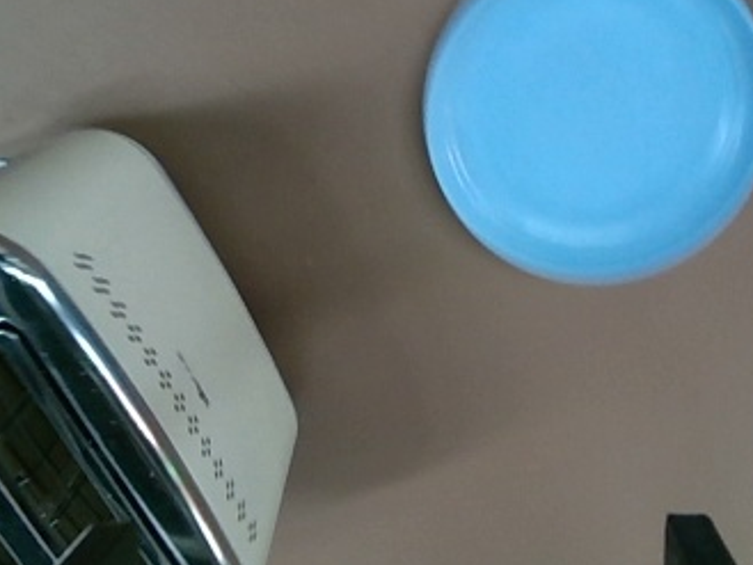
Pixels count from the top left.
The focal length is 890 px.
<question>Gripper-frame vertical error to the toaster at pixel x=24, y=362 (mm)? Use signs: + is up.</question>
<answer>-21</answer>
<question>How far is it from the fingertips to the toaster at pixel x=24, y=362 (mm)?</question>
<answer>261</answer>
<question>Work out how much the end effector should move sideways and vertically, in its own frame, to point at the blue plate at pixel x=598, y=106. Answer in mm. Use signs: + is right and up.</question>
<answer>[87, 87]</answer>
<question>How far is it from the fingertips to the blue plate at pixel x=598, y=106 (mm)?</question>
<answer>382</answer>
